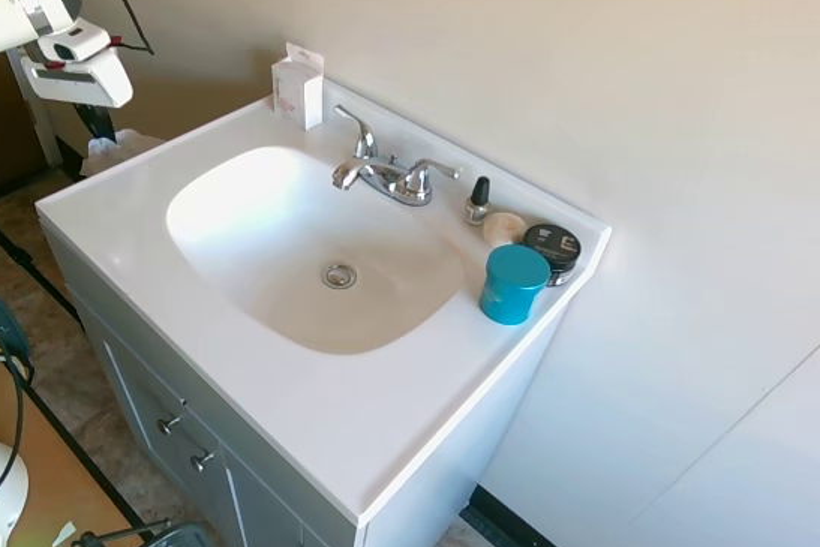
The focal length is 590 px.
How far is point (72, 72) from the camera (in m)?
0.877
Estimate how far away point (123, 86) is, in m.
0.873
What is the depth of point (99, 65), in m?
0.840
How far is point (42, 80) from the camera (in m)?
0.924
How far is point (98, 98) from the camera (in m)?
0.885
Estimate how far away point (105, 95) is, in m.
0.870
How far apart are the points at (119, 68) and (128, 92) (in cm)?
3.6
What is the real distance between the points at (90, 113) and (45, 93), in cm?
8.5
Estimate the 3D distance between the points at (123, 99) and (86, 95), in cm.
6.7
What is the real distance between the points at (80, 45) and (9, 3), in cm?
11.7
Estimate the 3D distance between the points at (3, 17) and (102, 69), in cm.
14.8
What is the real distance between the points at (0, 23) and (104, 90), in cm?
16.8
